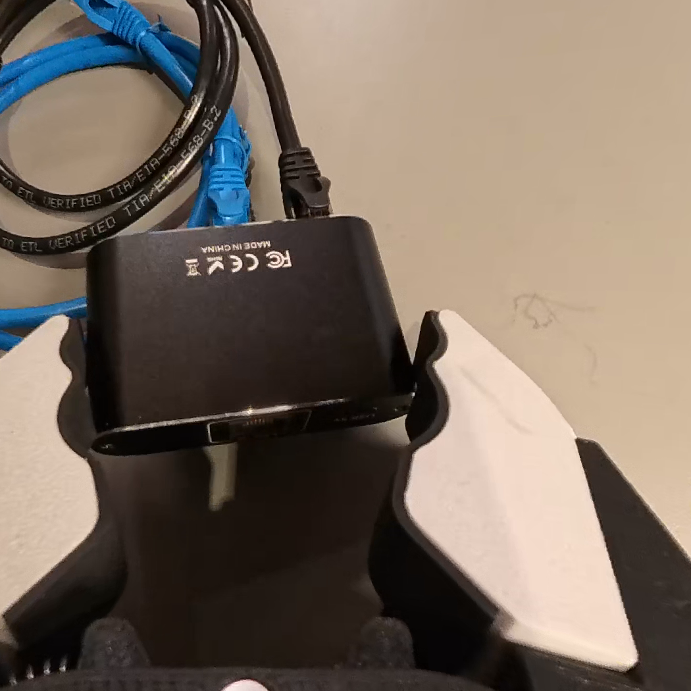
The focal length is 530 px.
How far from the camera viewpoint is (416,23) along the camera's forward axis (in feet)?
0.643

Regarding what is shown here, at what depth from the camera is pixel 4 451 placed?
0.250 ft

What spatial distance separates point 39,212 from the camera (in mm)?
182

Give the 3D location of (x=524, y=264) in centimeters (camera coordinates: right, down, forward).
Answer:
(5.0, -2.4, 16.7)

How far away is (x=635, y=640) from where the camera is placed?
0.066 meters

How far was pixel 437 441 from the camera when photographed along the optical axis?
0.295 feet

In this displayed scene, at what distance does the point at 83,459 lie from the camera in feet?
0.253

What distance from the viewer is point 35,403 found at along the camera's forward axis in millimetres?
86

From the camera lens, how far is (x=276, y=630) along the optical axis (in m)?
0.139

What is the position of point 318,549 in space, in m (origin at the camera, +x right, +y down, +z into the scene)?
(-0.009, 0.056, 0.145)

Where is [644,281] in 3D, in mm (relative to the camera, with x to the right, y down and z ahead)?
(80, -18, 164)

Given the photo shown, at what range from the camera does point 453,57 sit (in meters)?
0.191
